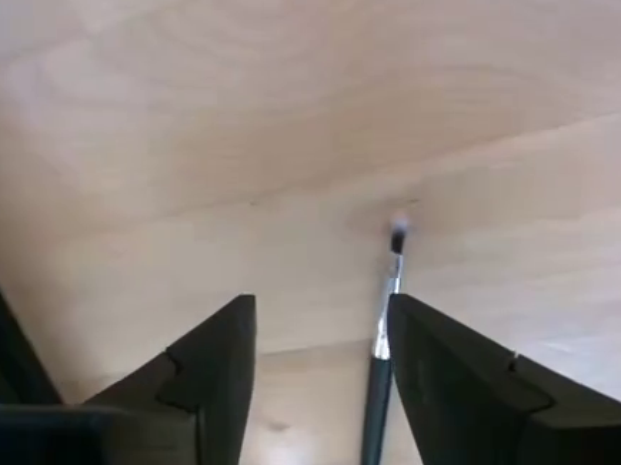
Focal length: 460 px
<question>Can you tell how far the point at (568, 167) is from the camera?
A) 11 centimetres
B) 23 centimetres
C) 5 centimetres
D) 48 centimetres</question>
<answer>A</answer>
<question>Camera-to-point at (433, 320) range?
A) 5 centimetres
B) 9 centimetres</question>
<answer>B</answer>
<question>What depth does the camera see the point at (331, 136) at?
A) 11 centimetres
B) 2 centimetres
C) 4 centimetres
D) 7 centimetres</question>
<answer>A</answer>
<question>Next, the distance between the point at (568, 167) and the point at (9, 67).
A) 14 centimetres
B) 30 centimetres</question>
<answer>A</answer>
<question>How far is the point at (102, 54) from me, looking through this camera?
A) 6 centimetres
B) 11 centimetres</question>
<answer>B</answer>
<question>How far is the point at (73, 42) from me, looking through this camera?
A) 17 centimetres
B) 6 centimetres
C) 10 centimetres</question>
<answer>C</answer>
